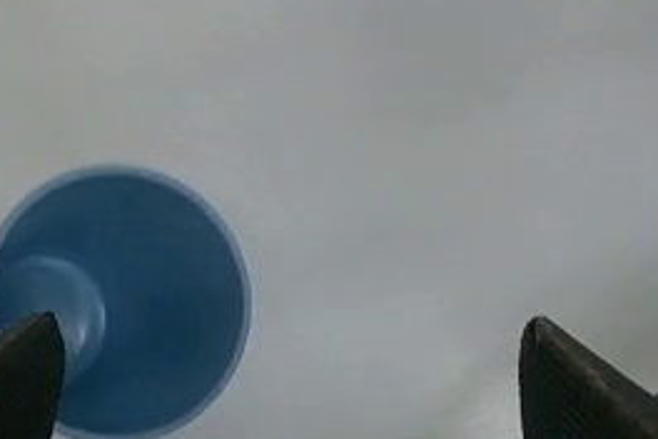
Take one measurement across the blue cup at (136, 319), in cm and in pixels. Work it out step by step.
Real size: about 8.5 cm
Opposite edges: (36, 189), (203, 407)
Apparent size = sqrt((203 - 36)^2 + (407 - 189)^2) = 275 px
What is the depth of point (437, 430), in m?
0.491
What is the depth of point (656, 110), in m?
0.599
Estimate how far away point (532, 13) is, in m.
0.565
